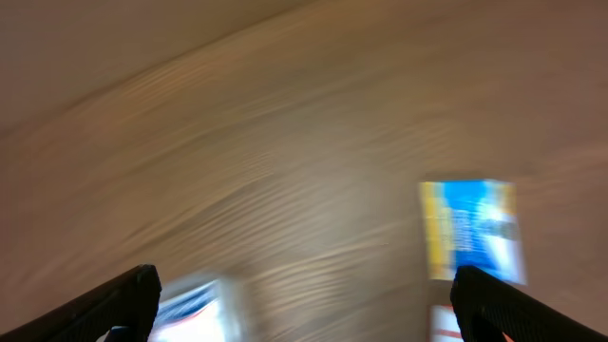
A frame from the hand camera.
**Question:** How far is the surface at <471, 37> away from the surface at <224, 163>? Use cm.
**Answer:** Approximately 39.6 centimetres.

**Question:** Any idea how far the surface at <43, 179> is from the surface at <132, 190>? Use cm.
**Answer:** Approximately 16.5 centimetres.

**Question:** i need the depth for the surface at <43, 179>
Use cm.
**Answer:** Approximately 48.8 centimetres.

